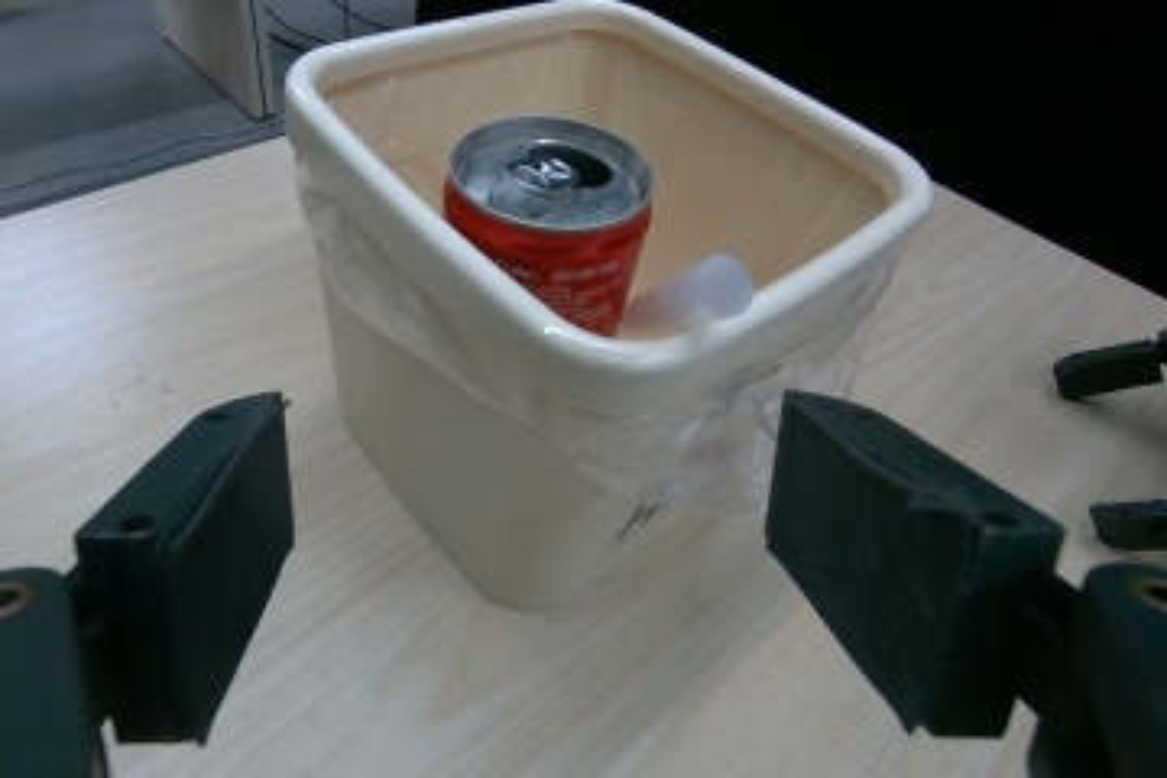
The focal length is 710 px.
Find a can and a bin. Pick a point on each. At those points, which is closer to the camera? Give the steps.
Can: pixel (546, 222), depth ≈ 17.2 cm
Bin: pixel (442, 439), depth ≈ 22.9 cm
Comparison: 17.2 < 22.9
Answer: can
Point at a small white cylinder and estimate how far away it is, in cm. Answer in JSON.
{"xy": [692, 299], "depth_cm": 14.0}
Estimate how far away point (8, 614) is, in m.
0.061
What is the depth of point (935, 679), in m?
0.068
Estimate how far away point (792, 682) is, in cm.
25.7
